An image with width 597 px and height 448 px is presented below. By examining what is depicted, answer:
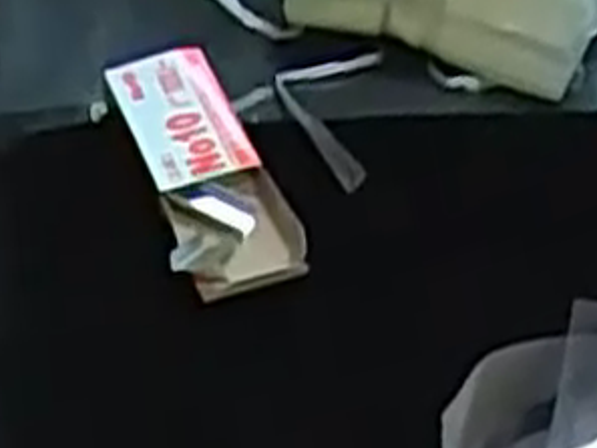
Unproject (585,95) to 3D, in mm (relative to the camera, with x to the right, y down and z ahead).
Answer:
(88, -40, 462)

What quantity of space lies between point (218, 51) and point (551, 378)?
0.661ft

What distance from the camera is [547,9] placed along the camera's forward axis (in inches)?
17.09

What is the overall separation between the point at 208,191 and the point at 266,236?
0.065 feet

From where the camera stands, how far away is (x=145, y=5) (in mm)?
523

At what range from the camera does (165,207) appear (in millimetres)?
415

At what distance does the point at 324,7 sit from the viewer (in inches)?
18.31

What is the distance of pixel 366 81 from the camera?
18.31 inches

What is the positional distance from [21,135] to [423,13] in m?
0.123

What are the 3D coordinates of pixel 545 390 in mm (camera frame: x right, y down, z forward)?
(52, 35, 318)

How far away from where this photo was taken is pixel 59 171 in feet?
1.428

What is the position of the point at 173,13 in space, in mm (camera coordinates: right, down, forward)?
(-40, -68, 493)

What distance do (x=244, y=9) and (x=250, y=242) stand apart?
109 mm

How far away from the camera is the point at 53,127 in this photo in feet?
1.462

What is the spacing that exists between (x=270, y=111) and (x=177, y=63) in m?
0.030

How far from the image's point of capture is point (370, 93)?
0.463m

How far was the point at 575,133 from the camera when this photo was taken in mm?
438
